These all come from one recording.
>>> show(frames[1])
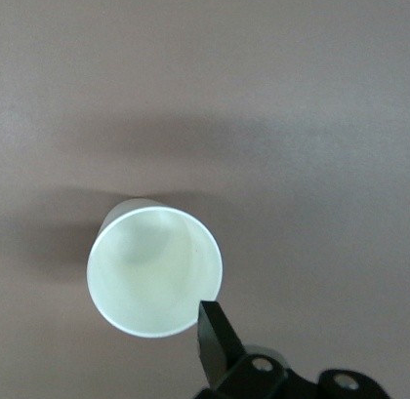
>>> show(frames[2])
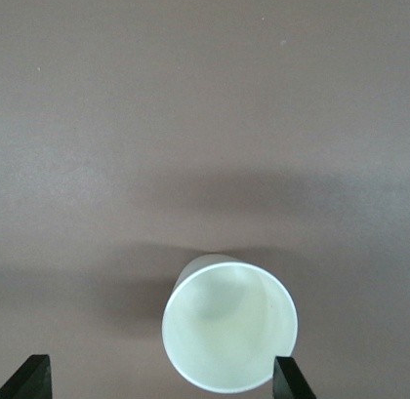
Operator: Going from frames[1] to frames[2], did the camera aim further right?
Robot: no
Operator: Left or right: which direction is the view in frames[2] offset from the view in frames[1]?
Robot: left
